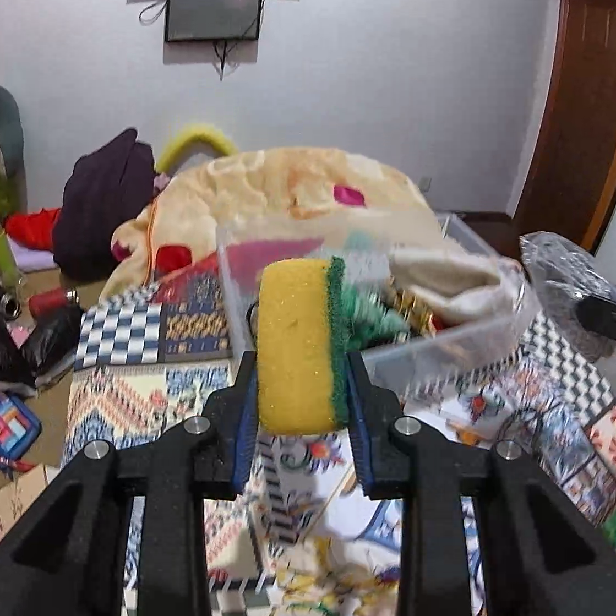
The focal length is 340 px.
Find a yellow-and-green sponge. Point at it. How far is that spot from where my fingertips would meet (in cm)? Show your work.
Where the fingertips would meet: at (303, 364), depth ≈ 13.1 cm
Yellow-and-green sponge: at (301, 327), depth ≈ 10.9 cm
Ahead = object depth - fingertip depth = 10.9 - 13.1 = -2.2 cm
Right of the fingertips ≈ 0.0 cm
Down from the fingertips ≈ -1.8 cm
Straight-line distance = √(ahead² + right² + down²) = √((-2.2)² + 0.0² + (-1.8)²) = 2.8 cm
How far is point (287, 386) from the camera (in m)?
0.10
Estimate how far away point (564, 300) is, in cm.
14.1
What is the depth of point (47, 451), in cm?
38.2
